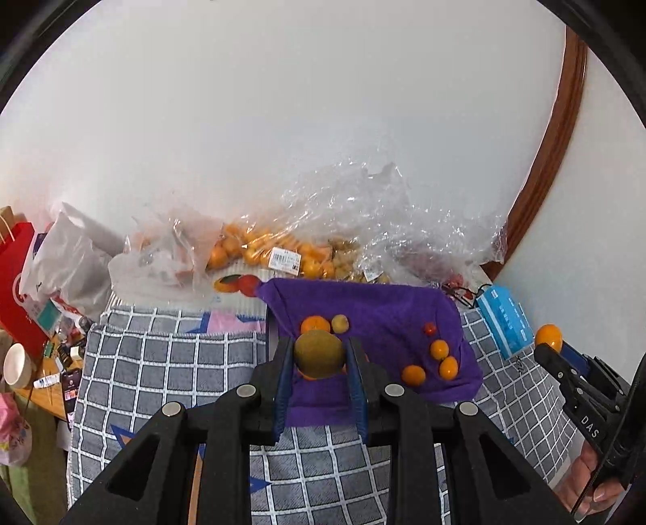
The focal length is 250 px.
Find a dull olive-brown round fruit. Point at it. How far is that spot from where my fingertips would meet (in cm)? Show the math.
Where the fingertips would meet: at (317, 344), depth ≈ 13.1 cm
Dull olive-brown round fruit: at (319, 353), depth ≈ 10.9 cm
Forward = object depth − fingertip depth = 10.9 − 13.1 = -2.2 cm
Right of the fingertips ≈ 0.1 cm
Down from the fingertips ≈ -0.1 cm
Straight-line distance = √(forward² + right² + down²) = √((-2.2)² + 0.1² + (-0.1)²) = 2.2 cm
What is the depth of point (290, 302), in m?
0.381
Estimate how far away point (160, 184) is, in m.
0.377
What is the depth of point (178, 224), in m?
0.327
